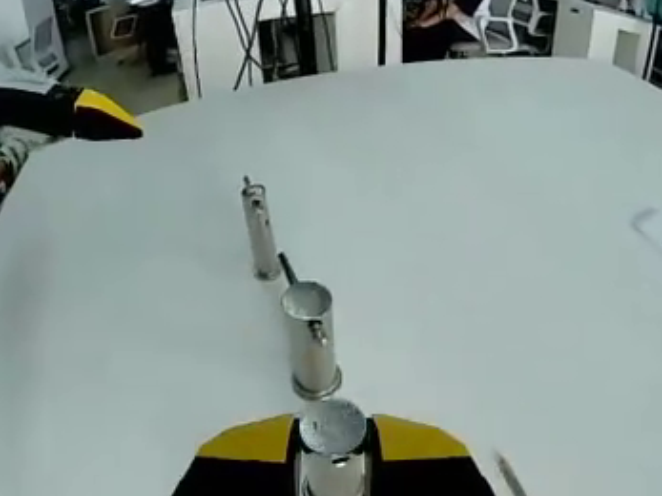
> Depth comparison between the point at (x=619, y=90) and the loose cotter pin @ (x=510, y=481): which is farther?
the point at (x=619, y=90)
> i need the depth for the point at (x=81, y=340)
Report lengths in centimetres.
21.5 cm
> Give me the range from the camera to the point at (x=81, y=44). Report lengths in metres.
3.597 m
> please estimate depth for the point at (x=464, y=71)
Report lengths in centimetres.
57.5 cm
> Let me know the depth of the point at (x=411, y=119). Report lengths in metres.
0.432 m
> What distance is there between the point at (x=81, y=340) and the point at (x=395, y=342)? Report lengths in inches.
7.6 in
